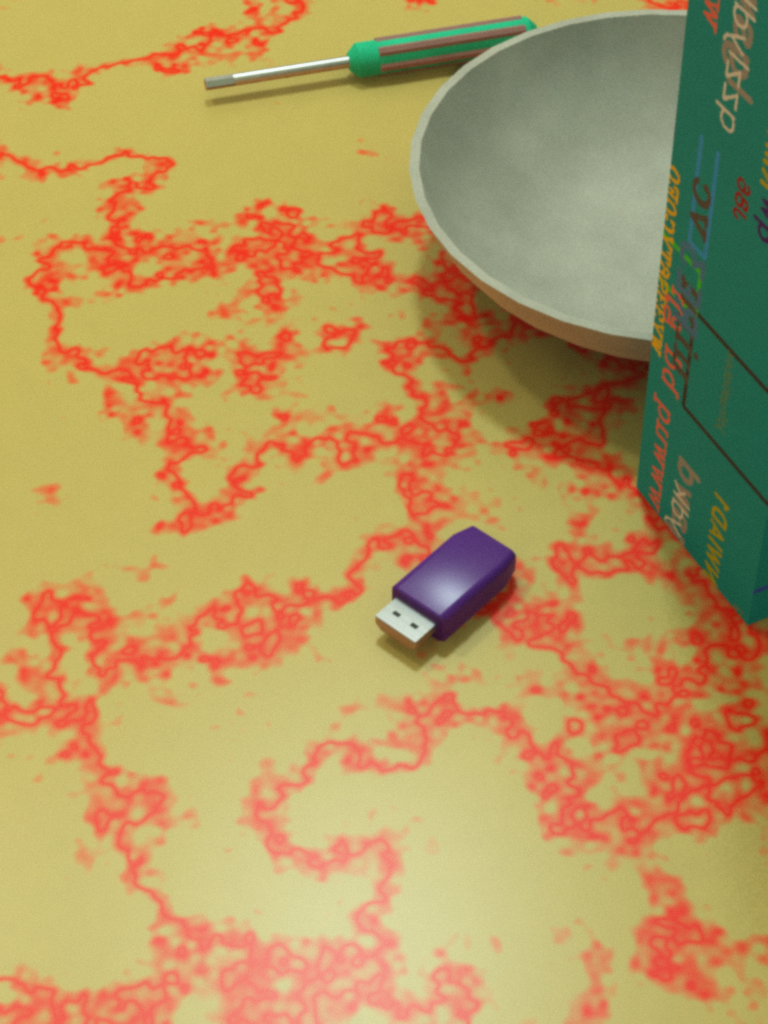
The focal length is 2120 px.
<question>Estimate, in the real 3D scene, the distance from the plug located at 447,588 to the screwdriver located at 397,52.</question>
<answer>About 0.244 m.</answer>
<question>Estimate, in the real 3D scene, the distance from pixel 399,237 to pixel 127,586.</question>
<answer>About 0.164 m.</answer>
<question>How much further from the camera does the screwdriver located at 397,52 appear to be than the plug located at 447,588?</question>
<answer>About 0.166 m.</answer>
